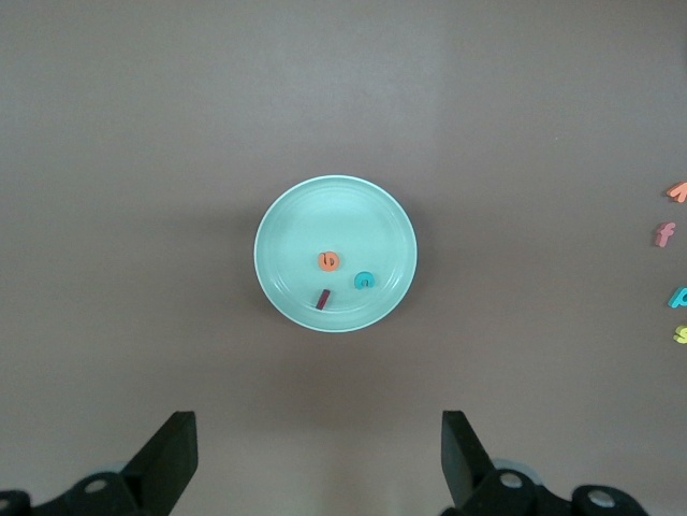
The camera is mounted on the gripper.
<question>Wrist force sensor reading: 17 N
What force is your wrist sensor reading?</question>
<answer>17 N</answer>
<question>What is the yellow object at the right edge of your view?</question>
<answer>A small toy letter or figure</answer>
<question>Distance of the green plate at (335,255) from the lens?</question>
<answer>Approx. 523 mm.</answer>
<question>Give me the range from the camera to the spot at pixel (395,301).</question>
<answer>Approx. 525 mm.</answer>
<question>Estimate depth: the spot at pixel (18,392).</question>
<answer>Approx. 562 mm.</answer>
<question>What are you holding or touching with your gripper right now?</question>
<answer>My gripper is open and isn't holding or touching anything.</answer>
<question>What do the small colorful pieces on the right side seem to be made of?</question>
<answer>They seem to be made of plastic or foam.</answer>
